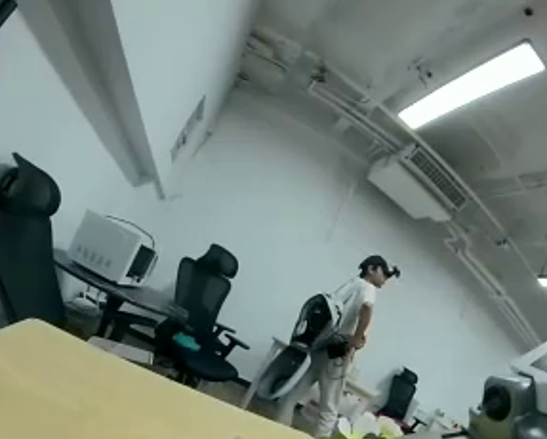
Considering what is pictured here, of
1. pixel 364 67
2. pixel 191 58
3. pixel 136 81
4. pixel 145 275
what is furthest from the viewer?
pixel 364 67

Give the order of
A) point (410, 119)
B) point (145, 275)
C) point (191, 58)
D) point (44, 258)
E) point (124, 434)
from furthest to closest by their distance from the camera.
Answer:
point (410, 119)
point (191, 58)
point (145, 275)
point (44, 258)
point (124, 434)

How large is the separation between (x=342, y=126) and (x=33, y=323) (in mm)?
3499

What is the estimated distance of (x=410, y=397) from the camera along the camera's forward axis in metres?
3.236

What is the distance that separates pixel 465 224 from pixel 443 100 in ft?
6.714

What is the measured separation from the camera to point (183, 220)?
9.646 feet

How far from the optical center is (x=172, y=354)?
5.111 ft

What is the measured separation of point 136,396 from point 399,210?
385.6 cm

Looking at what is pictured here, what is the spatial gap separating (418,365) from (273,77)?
12.895ft

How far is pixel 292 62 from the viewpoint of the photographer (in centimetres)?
281.1

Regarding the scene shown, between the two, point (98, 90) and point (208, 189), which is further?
point (208, 189)

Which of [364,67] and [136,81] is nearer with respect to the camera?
[136,81]

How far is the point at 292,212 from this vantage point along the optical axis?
3286 mm

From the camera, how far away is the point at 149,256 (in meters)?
1.332

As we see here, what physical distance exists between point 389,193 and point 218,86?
2201 mm

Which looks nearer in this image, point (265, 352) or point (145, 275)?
point (145, 275)

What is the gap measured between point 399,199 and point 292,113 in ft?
5.156

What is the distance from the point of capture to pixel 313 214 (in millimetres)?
3355

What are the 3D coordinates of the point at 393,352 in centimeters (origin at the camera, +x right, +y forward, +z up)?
(162.1, 339.9, -160.9)

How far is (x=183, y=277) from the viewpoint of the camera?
6.155ft

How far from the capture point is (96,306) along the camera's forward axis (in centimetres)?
170.8

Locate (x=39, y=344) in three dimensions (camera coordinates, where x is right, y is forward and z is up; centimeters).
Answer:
(-34.2, 30.8, -15.8)

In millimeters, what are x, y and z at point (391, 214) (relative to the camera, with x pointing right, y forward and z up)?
(1468, 3671, 107)
